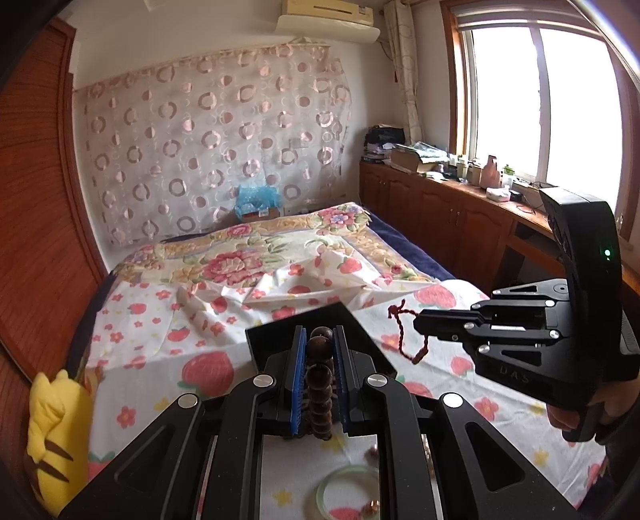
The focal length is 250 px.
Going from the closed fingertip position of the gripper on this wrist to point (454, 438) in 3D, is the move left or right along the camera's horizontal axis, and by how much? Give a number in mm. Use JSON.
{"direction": "right", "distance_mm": 37}

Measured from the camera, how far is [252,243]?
3.908 ft

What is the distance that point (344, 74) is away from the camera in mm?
1614

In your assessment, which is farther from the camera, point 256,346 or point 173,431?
point 256,346

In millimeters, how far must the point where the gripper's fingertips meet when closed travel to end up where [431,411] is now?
75

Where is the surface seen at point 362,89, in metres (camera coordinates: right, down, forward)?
(0.385, -1.642, 1.749)

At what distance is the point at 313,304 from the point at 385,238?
0.596 m

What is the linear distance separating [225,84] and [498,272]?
2250 mm

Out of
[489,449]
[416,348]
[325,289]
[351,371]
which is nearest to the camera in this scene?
[489,449]

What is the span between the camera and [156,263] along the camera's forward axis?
3.339 feet

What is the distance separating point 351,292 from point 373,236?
53.4 centimetres

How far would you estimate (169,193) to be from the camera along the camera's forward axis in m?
1.610

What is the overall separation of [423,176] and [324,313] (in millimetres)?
1542

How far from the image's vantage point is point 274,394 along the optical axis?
76 mm

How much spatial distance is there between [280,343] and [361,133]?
7.219ft

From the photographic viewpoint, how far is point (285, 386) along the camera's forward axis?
0.077 metres

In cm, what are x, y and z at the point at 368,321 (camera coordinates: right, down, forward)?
(7.3, 7.3, 35.8)

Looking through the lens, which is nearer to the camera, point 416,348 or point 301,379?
point 301,379

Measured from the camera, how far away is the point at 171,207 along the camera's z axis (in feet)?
5.491

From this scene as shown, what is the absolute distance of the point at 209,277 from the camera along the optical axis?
0.957 metres

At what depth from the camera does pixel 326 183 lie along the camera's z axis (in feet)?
6.805

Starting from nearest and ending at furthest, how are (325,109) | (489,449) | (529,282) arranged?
(489,449) < (529,282) < (325,109)

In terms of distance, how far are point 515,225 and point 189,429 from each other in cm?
139.9

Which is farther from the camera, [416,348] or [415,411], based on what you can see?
[416,348]

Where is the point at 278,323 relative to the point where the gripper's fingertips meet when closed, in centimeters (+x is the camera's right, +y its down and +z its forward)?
(-4.9, 2.7, 15.6)

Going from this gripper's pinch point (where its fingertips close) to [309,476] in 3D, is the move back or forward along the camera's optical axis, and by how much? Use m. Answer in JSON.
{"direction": "forward", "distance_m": 0.046}

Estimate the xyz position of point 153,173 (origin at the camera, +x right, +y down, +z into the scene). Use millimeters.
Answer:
(-1291, -765, 1475)
